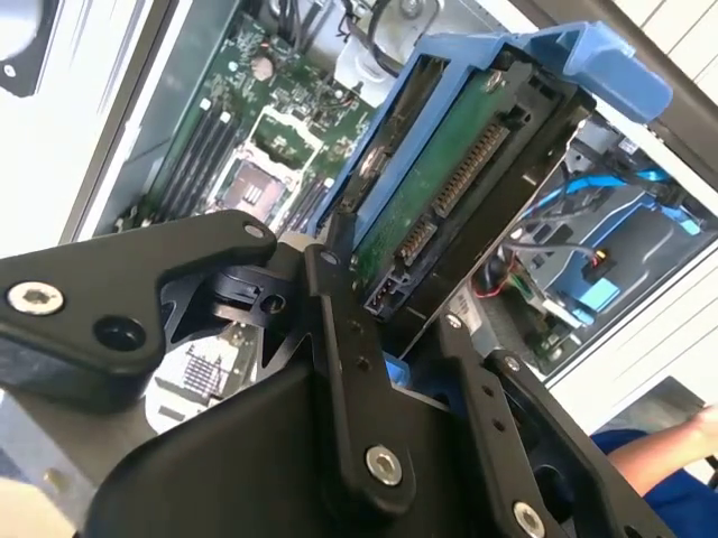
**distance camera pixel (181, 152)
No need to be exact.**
46 centimeters

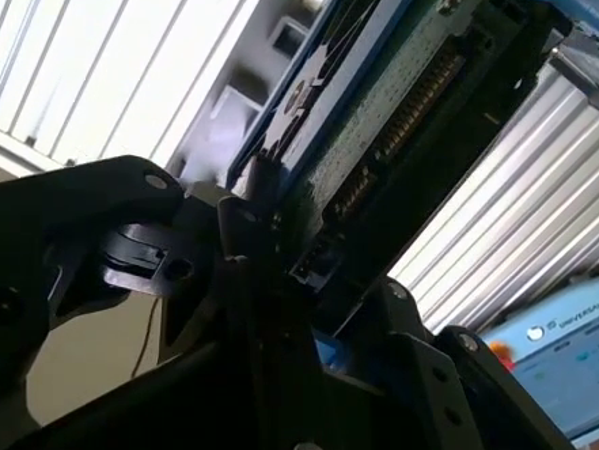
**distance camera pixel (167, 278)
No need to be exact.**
11 centimeters

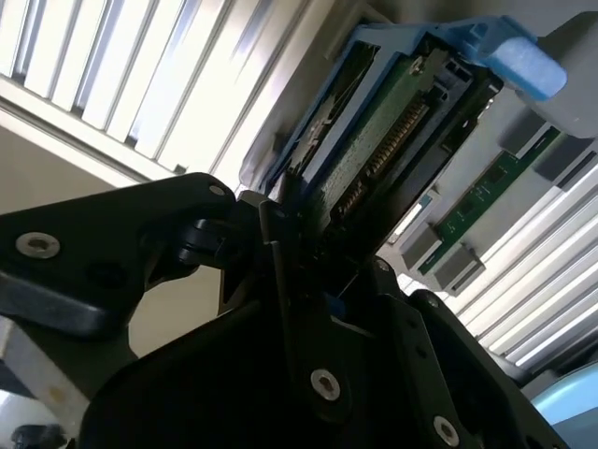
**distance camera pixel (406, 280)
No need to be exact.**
33 centimeters

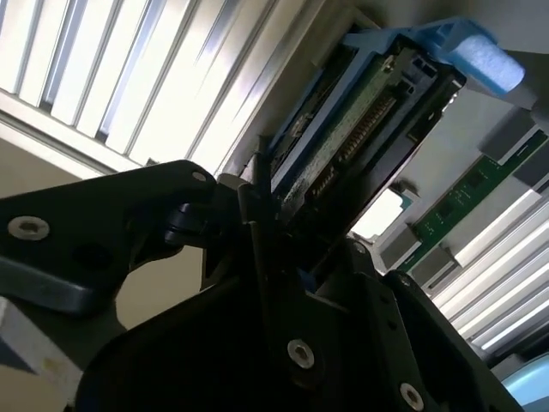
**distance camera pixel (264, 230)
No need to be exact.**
10 centimeters

